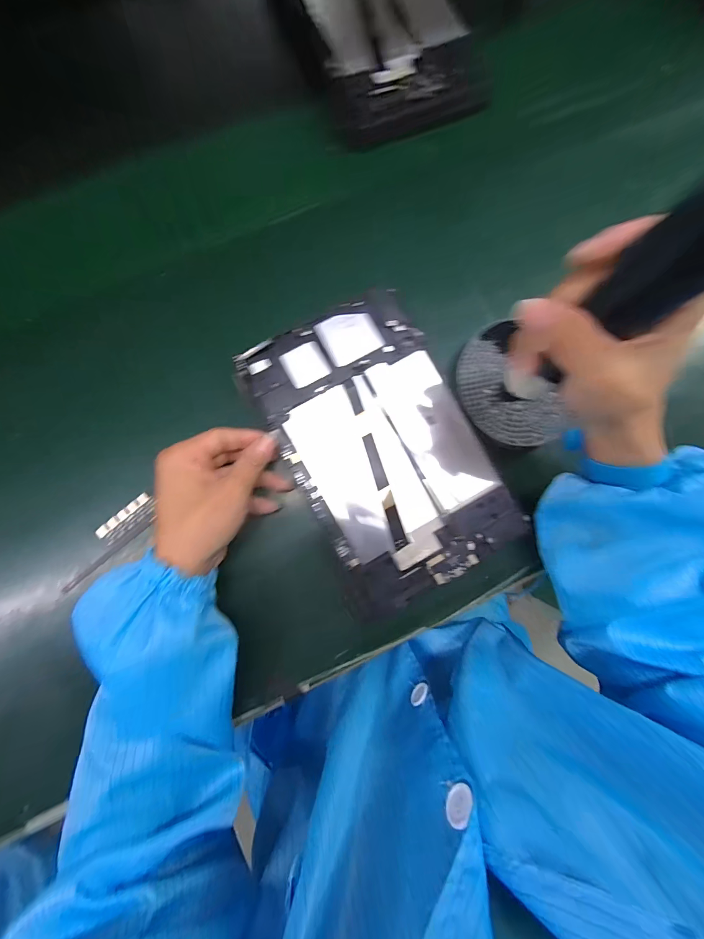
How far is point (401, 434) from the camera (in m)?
0.280
